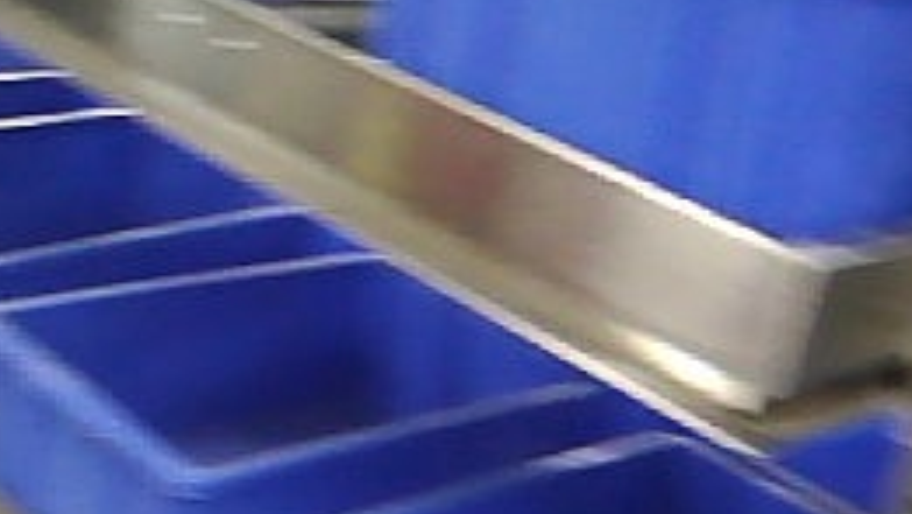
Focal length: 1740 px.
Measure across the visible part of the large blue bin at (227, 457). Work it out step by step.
True size ≈ 56.6 cm
Endpoints: (6, 489), (598, 405)
Apparent size = √((598 - 6)² + (489 - 405)²) = 598 px
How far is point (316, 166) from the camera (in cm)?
94.5
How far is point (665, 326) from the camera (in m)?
0.813
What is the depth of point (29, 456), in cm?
161.2
